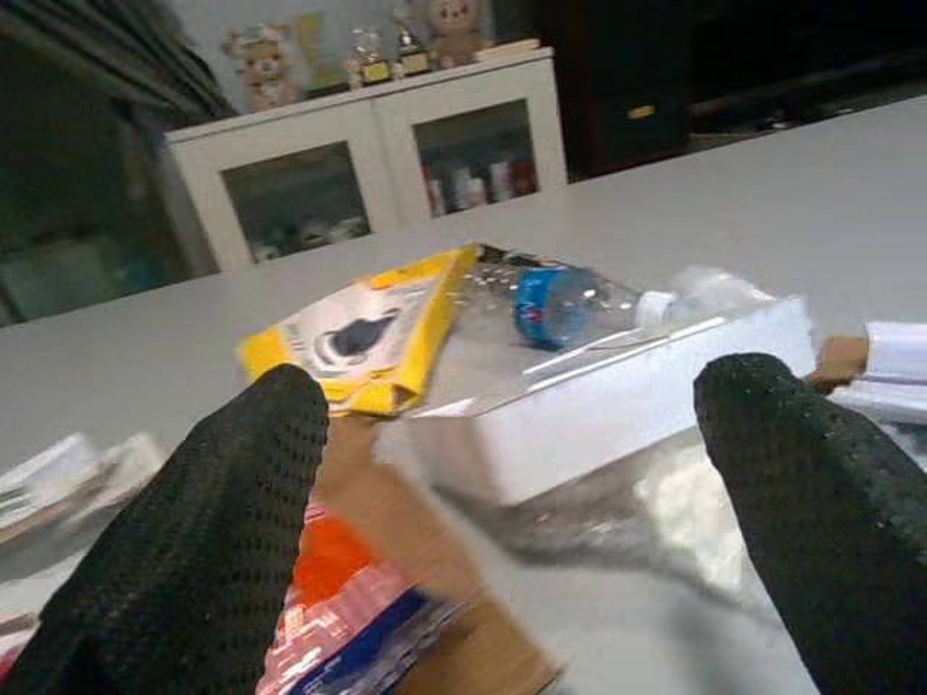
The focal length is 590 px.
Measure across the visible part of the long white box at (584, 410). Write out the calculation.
Physical span ≈ 16.7 cm
Endpoints: (430, 474), (809, 318)
Span in pixels = sqrt((809 - 430)^2 + (474 - 318)^2) = 410 px
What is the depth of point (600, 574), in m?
0.211
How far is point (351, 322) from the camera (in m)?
0.432
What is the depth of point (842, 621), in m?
0.065
